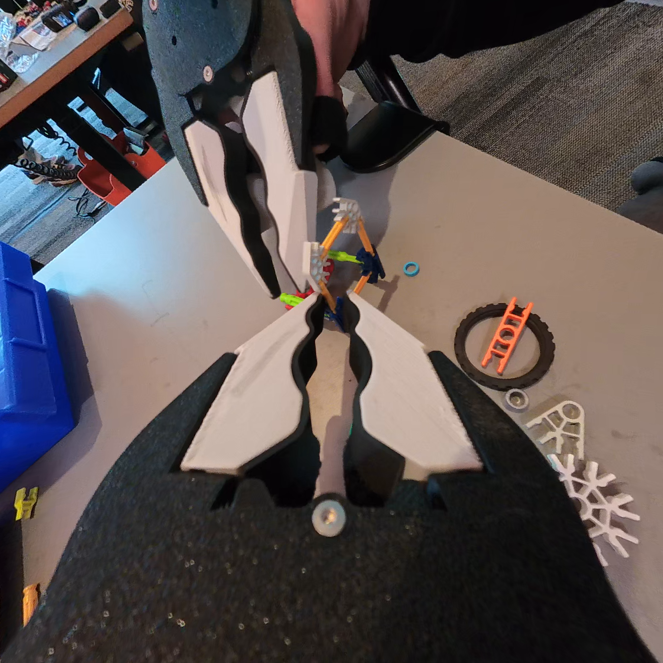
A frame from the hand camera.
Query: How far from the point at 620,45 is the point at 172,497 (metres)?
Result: Around 1.793 m.
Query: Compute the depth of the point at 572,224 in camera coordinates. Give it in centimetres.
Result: That's 16.5 cm.
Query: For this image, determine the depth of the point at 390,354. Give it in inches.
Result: Around 3.7 in.
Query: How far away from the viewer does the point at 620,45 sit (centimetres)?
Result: 103.8 cm from the camera.
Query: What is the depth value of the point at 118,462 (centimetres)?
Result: That's 6.6 cm.
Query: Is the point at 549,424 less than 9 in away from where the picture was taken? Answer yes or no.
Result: Yes
